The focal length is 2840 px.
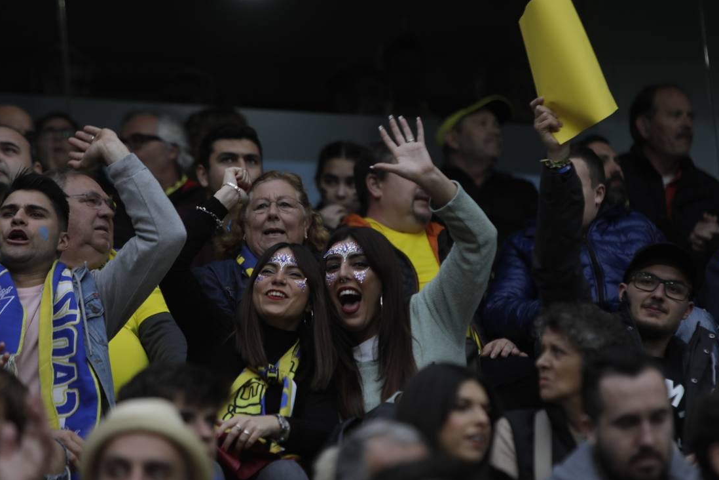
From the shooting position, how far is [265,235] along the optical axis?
13211 mm

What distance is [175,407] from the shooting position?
8959 millimetres

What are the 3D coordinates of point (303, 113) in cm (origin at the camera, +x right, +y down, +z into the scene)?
(-38, -85, 1902)

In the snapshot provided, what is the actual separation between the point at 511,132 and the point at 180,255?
769 cm

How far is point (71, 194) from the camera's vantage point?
40.8 feet

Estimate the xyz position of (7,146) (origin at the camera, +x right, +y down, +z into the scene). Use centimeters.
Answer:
(-178, -47, 1434)

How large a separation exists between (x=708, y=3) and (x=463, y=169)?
4.33 m

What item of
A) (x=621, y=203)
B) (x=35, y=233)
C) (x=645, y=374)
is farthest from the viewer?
(x=621, y=203)

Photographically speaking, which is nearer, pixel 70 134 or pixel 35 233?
pixel 35 233

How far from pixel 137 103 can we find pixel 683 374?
7.43 m

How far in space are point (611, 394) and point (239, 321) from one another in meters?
2.90

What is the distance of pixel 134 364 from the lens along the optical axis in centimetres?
1189

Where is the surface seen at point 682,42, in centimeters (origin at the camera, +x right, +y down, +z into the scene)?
(227, -139, 1998)

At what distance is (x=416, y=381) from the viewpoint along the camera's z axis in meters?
9.33

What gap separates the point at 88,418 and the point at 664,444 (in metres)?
2.61

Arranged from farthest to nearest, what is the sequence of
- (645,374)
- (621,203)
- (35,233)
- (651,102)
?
(651,102)
(621,203)
(35,233)
(645,374)

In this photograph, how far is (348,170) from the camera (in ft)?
53.2

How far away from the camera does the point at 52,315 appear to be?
10.8 m

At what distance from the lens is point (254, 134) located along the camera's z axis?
15.1 metres

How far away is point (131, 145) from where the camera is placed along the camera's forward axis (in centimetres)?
1577

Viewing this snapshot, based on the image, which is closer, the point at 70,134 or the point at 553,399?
the point at 553,399

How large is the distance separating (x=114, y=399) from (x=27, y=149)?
3.82 metres

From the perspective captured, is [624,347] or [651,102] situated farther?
[651,102]
